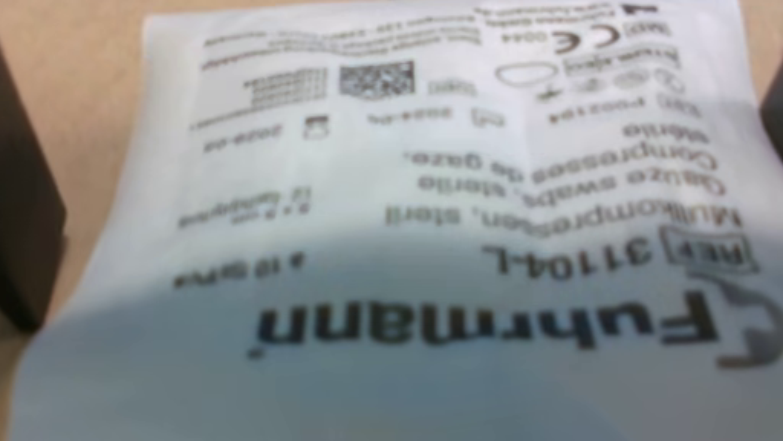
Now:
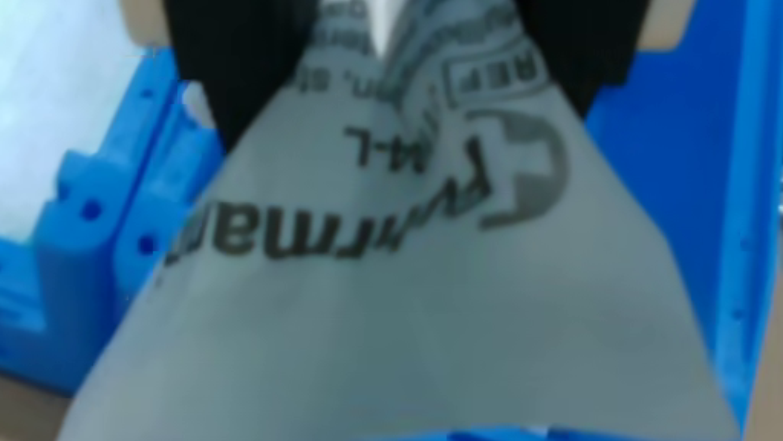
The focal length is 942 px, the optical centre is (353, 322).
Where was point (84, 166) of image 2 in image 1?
out of view
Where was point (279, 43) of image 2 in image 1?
moved
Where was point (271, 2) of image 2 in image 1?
moved
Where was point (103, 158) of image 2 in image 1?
out of view
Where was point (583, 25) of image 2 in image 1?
moved
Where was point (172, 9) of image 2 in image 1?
moved
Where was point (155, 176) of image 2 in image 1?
out of view
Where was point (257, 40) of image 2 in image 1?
moved
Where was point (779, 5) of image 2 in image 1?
out of view
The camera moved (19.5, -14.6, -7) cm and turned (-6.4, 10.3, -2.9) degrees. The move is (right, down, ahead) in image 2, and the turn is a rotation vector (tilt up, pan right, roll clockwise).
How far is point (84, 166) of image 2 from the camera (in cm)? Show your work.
In image 1: out of view, so can't triangulate
Depth by eye ≈ 21.6 cm
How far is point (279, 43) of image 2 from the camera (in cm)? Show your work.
In image 1: it moved, so can't triangulate
Depth by eye ≈ 10.0 cm
